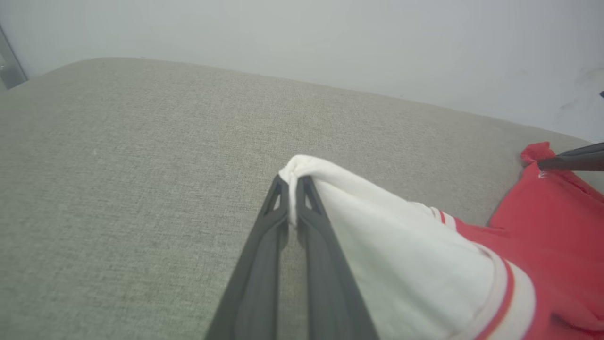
> Tell me the distance between the camera and the pale wall at x=330, y=42. I need it in cm. Round it.
51 cm
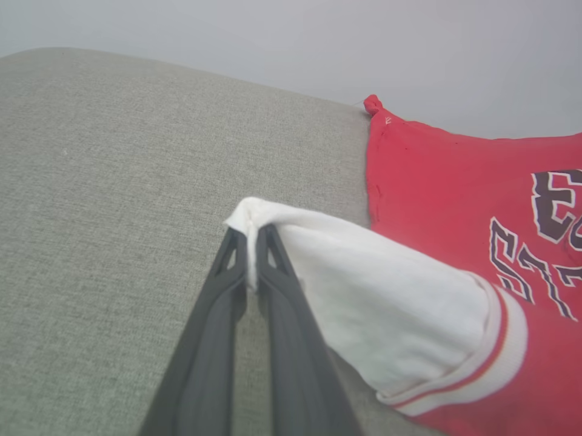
> Tell me the distance between the camera and the spot at pixel x=20, y=297. I need it in cm. Round it.
13 cm
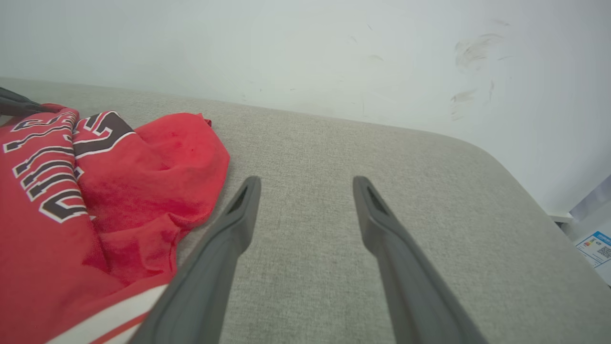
> Tell me the distance between the camera and the grey fabric cushion at x=382, y=143. I need it in cm. Round it.
32 cm
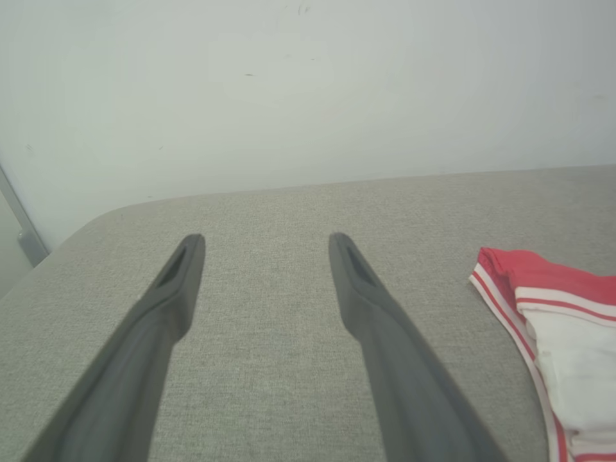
> Tell me the distance between the camera and the garment at x=607, y=347. I need it in cm. Round it.
19 cm
